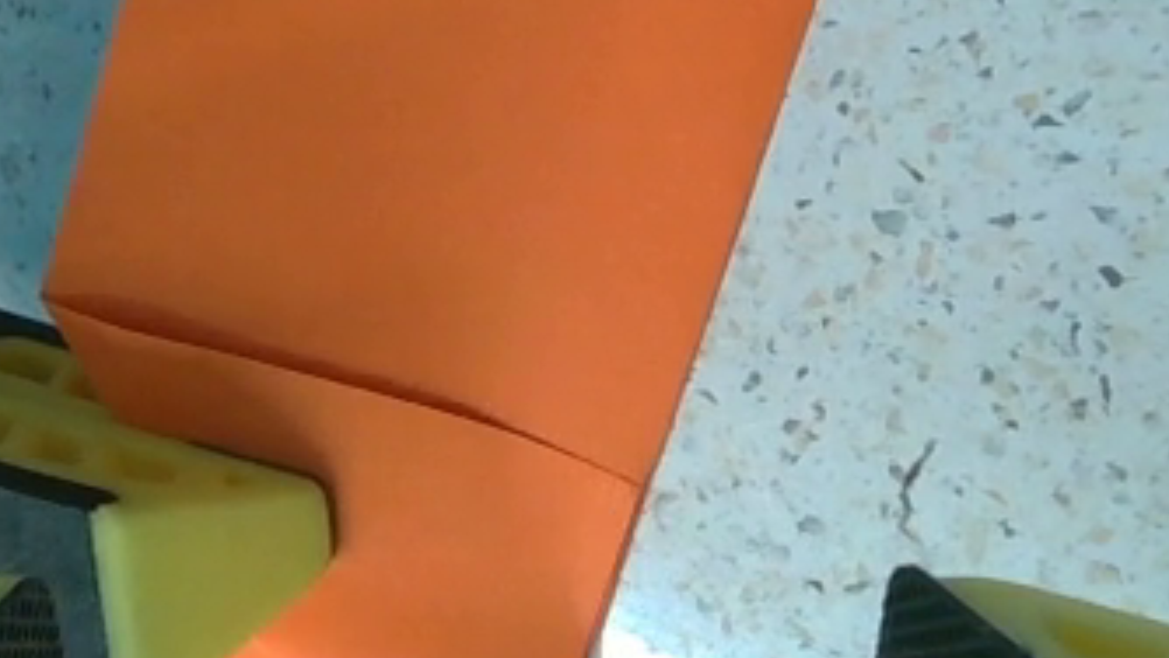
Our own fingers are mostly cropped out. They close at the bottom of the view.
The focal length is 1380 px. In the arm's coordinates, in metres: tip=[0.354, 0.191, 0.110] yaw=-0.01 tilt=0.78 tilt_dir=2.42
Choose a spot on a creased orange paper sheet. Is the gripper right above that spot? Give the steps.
Creased orange paper sheet: pixel (467, 8)
Going straight down, the gripper lands at: (952, 416)
Error right in the image ≈ -0.066 m
Error up in the image ≈ 0.056 m
Image right, in the arm's axes = (cos(yaw), sin(yaw)) = (cos(-0.01), sin(-0.01)) = (1.000, -0.010)
Image up, in the arm's axes = (-sin(yaw), cos(yaw)) = (0.010, 1.000)
Move = error right * image right + error up * image up = -0.066 * (1.000, -0.010) + 0.056 * (0.010, 1.000) = (-0.065, 0.057) m
Target = tip + move = (0.354, 0.191) + (-0.065, 0.057) = (0.289, 0.248) m
Length of the move = sqrt((-0.065)^2 + 0.057^2) = 0.086 m
Lined up (within 0.02 m)? 0.086 >= 0.02, so no
